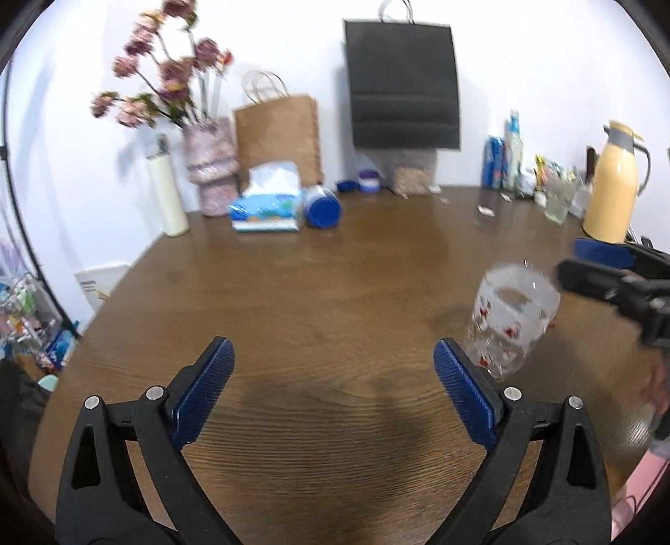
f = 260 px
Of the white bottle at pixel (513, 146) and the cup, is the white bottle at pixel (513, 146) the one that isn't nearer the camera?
yes
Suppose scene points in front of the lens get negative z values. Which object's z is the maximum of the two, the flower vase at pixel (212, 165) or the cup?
the cup
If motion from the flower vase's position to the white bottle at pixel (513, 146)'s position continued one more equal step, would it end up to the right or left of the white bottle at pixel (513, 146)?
right
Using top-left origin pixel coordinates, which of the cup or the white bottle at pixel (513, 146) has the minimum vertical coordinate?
the white bottle
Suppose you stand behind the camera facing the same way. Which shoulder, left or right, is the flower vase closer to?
left
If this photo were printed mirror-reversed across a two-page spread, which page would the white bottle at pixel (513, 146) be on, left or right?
left
